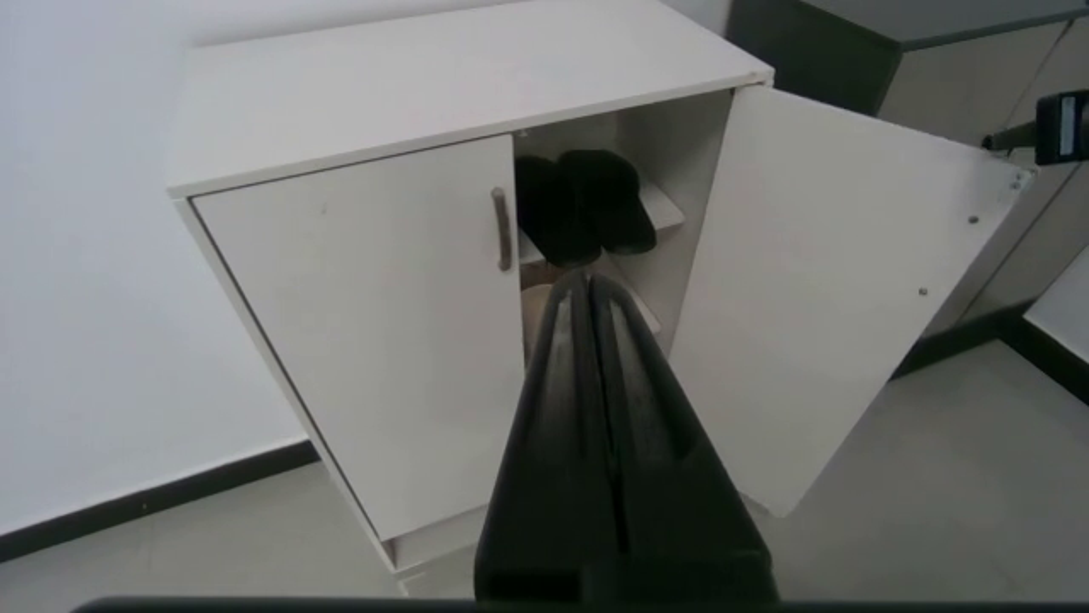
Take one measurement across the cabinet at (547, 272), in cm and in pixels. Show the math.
Physical span ≈ 64.7 cm
Opposite edges: (241, 321), (1014, 199)
Span in the image = √((1014 - 241)² + (321 - 199)²) = 783 px
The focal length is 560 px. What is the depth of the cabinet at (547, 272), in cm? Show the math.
Depth = focal length · physical span / span in the image = 560 · 64.7 / 783 = 46.3 cm
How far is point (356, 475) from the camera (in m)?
0.69
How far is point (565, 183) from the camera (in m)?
0.71
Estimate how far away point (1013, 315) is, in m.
1.41
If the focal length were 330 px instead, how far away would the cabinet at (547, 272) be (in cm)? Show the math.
Depth = focal length · physical span / span in the image = 330 · 64.7 / 783 = 27.3 cm
